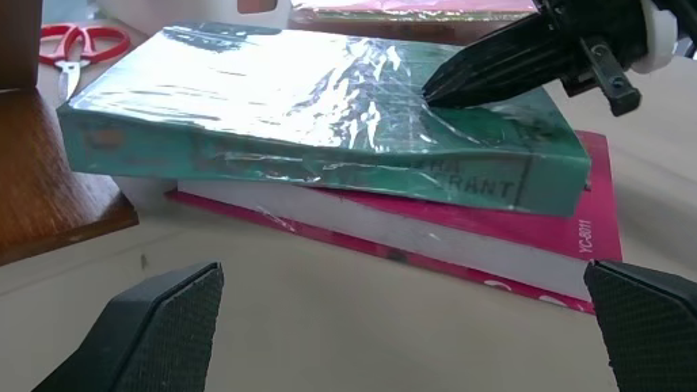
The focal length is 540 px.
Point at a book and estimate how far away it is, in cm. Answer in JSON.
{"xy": [331, 101], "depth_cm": 26.5}
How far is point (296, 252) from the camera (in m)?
0.244
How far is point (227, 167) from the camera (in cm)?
23.9
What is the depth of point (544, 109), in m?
0.268
